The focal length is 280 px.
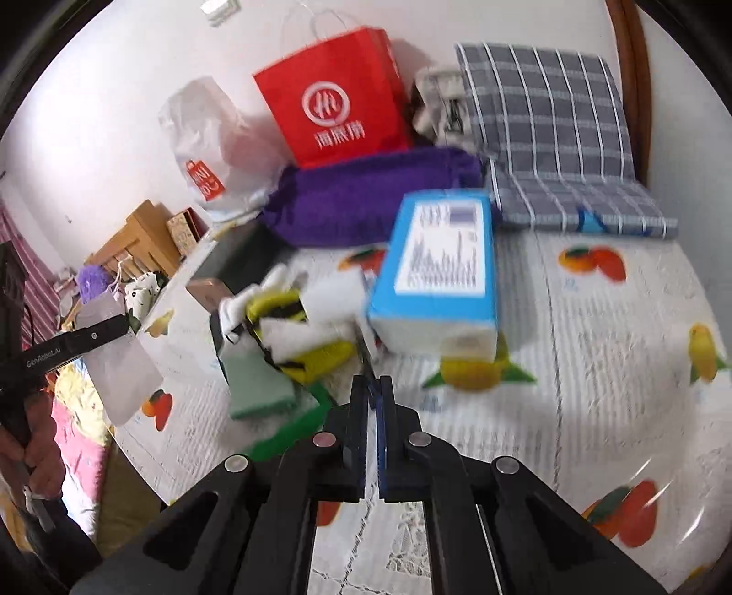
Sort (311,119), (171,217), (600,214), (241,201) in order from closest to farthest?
(600,214), (311,119), (241,201), (171,217)

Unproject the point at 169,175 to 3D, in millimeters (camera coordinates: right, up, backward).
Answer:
(-691, 462, -694)

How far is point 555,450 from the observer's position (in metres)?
0.14

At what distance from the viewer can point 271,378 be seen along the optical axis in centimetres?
23.4

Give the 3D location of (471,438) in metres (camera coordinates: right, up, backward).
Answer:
(0.069, -0.087, -0.172)

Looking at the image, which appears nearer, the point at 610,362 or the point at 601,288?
the point at 610,362

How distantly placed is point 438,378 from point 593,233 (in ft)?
0.81

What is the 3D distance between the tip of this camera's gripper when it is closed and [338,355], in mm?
109

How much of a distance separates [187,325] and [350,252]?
10.75 inches

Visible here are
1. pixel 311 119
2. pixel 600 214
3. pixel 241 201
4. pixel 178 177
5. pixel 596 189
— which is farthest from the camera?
pixel 178 177

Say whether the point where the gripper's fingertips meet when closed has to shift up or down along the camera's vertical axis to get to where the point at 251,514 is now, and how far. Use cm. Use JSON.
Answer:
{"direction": "down", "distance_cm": 1.7}

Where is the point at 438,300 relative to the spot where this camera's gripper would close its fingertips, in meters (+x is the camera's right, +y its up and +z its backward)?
(0.044, 0.044, -0.056)

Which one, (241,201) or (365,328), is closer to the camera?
(365,328)

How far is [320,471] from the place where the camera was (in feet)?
0.23

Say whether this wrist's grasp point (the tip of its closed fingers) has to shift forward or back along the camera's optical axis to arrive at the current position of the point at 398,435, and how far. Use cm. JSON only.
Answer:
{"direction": "back", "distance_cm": 4.6}

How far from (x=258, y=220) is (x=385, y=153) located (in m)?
0.25

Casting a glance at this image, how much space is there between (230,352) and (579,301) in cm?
32.5

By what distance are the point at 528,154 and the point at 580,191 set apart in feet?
0.30

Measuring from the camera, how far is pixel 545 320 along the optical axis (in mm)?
207

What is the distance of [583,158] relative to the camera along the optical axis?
0.916ft

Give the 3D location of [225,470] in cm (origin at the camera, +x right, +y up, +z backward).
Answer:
(-4.1, -4.5, -6.3)

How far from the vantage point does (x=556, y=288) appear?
0.22 meters

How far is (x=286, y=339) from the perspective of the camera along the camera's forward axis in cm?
22.1

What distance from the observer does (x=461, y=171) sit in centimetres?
32.4

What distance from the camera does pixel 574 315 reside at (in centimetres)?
20.0

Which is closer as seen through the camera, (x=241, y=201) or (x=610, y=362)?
(x=610, y=362)
